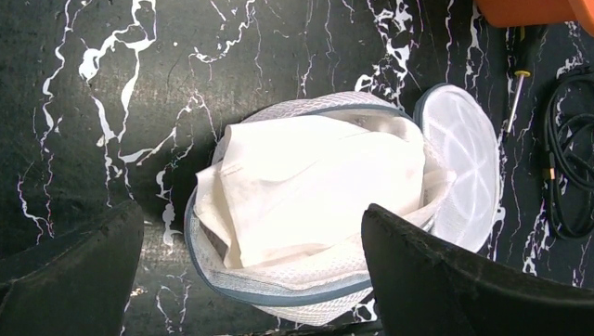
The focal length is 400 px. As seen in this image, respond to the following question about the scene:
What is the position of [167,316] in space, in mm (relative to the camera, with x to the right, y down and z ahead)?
(-91, 104, 273)

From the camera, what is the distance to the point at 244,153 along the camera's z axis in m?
0.195

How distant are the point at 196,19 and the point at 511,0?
285 millimetres

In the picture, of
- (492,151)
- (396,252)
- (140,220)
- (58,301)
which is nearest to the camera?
(58,301)

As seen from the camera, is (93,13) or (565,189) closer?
(93,13)

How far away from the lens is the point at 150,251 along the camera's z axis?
0.266 meters

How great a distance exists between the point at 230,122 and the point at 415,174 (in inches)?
5.22

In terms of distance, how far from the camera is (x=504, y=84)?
44.4cm

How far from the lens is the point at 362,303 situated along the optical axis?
1.181 feet

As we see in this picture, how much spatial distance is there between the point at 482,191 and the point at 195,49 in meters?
0.275

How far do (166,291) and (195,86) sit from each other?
0.145m

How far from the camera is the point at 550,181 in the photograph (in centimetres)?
47.8

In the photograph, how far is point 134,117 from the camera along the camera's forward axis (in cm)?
25.6

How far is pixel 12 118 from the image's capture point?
0.221 meters

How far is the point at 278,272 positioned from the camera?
225mm

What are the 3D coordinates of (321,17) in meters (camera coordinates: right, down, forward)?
(0.019, -0.122, 0.326)

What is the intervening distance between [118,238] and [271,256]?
12.3 centimetres

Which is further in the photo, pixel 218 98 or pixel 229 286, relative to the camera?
pixel 218 98

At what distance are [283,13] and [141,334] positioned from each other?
256 millimetres

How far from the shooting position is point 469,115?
386 millimetres

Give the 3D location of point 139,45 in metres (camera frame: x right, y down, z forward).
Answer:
(-0.104, -0.081, 0.256)

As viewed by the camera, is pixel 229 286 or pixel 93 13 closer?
pixel 229 286

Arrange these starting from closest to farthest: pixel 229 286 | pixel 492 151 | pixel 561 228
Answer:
pixel 229 286, pixel 492 151, pixel 561 228
